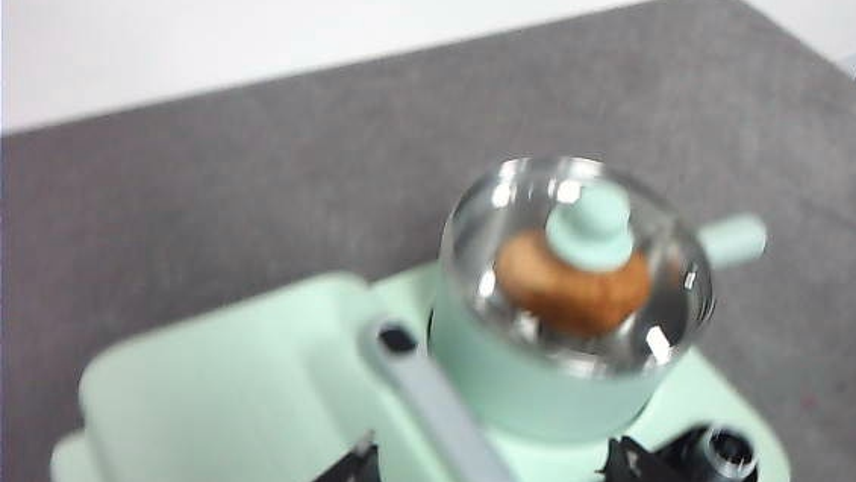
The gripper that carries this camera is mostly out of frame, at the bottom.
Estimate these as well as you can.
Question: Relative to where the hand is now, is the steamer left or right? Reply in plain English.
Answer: For the steamer, it's right.

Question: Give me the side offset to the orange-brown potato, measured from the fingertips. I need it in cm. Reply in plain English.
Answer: From here, 4.1 centimetres right.

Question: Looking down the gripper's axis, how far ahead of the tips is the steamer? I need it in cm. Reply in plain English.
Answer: Approx. 21.7 centimetres.

